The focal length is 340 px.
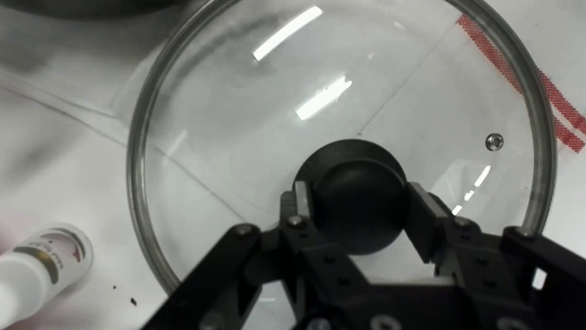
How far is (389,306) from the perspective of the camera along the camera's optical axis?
79 mm

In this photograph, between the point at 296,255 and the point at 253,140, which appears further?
the point at 253,140

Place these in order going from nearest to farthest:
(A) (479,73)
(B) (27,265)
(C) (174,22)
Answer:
(B) (27,265) → (C) (174,22) → (A) (479,73)

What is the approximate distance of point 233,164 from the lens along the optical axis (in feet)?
0.824

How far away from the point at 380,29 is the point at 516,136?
13.9 cm

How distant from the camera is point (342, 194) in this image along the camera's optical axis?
0.160 meters

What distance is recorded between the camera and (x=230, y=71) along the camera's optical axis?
242mm

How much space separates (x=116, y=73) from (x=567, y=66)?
338 millimetres

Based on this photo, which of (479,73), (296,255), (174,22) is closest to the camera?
(296,255)

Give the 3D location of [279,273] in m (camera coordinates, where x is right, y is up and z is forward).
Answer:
(-0.005, -0.039, 0.121)

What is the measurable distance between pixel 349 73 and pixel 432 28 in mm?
70

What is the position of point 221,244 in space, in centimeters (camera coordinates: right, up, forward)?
(-2.4, -2.6, 11.1)

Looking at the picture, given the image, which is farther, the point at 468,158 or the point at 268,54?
the point at 468,158

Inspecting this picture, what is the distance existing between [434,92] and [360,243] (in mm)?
150

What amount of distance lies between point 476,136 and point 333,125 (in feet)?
0.374

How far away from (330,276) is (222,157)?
0.174m

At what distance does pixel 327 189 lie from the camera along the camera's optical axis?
0.527 ft

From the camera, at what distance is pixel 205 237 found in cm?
25.9

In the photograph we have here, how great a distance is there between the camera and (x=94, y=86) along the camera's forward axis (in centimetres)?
23.2

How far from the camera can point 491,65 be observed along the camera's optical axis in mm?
257

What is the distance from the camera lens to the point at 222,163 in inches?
9.86

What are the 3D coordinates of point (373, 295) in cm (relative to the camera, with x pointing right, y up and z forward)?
(2.0, -3.2, 8.2)

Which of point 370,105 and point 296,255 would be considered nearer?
point 296,255
